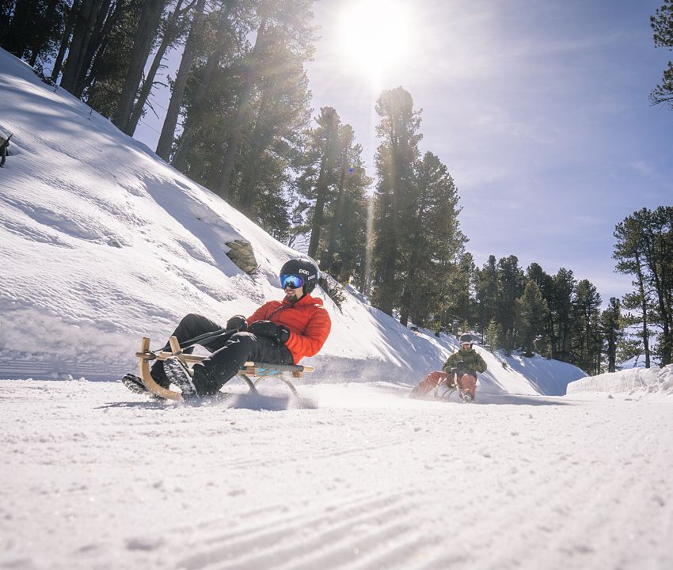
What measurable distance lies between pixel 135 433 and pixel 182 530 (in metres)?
1.06

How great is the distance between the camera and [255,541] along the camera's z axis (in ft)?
2.68

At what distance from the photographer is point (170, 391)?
2.84m

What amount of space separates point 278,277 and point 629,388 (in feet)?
34.6

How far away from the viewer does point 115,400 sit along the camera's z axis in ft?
8.93

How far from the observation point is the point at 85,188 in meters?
6.36

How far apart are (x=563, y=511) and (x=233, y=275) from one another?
7341 millimetres

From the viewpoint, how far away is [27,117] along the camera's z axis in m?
7.84

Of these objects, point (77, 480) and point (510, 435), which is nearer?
point (77, 480)

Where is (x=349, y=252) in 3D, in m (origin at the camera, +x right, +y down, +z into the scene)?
(0.97, -2.37, 26.95)

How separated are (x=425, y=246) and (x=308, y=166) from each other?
37.4 ft

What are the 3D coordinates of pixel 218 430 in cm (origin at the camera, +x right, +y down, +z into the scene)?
(-60, 75, 187)

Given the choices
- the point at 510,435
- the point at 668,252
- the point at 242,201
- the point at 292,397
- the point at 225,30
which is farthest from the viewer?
the point at 668,252

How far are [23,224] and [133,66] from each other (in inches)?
568

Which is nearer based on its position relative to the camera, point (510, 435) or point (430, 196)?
point (510, 435)

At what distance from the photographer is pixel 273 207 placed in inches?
928

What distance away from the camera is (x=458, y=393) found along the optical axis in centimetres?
699

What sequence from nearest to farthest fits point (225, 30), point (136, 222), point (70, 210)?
point (70, 210) → point (136, 222) → point (225, 30)

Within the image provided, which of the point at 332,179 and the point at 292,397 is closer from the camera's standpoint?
the point at 292,397

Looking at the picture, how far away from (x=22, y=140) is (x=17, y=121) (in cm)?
112

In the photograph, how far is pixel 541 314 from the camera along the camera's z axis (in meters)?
48.3

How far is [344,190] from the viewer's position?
27.6 m

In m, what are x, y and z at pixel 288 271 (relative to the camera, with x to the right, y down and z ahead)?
(-0.57, -0.16, 4.30)
